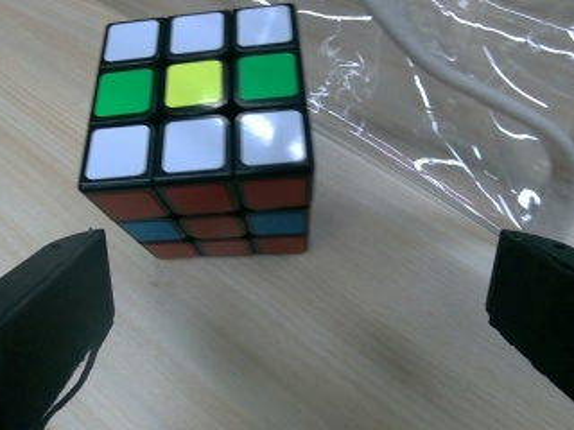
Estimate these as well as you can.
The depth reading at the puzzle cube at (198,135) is 9.3 cm.
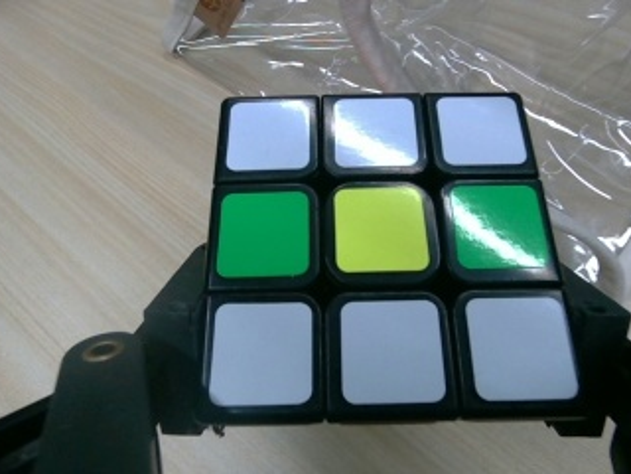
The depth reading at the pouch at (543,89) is 20.6 cm.
